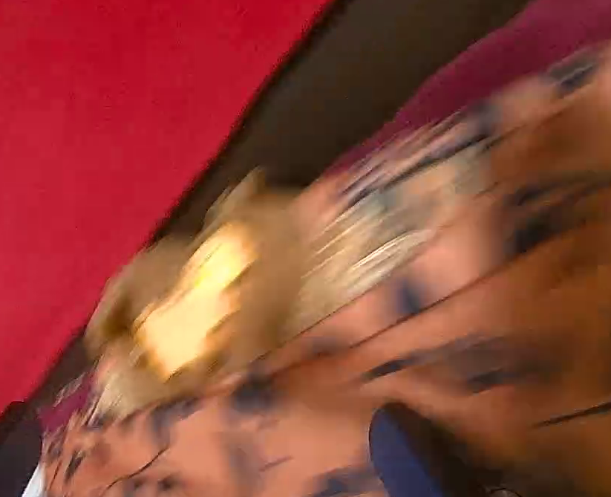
### how far away is the point at (459, 31) from the camera in this shot
Use metres.
~0.171 m

### What's the range from the camera to the point at (30, 418) in metres?
~0.090 m

### distance camera the point at (448, 469)
Use metres.
~0.089 m

### Figure out whether the point at (406, 470) or the point at (451, 33) is nearer the camera.
The point at (406, 470)

### What's the length of the vector from the point at (451, 33) to the point at (448, 469) in metres?
~0.163 m

